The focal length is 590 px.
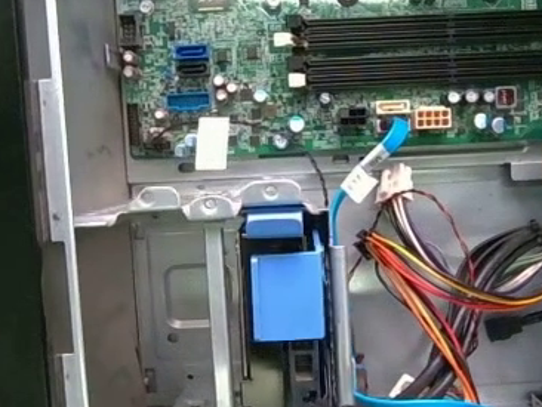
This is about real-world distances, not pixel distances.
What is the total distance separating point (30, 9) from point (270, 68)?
164 millimetres

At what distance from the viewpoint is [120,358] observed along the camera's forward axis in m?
0.283

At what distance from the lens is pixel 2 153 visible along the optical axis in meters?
0.156

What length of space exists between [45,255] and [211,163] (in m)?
0.099

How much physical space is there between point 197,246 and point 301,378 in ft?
0.527

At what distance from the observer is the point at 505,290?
304mm

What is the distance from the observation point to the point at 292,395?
0.594 feet

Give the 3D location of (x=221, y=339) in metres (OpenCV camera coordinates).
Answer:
(-0.015, 0.042, 0.179)

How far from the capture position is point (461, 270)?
0.937ft

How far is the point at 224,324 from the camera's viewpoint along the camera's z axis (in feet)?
0.586

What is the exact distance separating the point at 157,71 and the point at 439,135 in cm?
15.3

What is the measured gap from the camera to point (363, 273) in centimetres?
32.7

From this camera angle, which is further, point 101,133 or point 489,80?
point 489,80

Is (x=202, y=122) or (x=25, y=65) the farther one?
(x=202, y=122)

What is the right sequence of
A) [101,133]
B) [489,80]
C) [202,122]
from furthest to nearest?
[489,80]
[101,133]
[202,122]

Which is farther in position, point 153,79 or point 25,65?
point 153,79

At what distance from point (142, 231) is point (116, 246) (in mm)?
34

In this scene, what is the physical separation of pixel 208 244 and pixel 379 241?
0.129 metres

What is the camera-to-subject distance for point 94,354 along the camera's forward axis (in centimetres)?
24.6

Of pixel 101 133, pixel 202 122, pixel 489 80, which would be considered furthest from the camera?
pixel 489 80

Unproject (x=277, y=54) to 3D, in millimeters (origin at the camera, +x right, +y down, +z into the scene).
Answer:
(4, -79, 308)

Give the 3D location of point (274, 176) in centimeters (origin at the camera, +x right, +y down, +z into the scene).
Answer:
(0.2, -1.4, 31.8)

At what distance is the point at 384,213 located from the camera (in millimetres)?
320
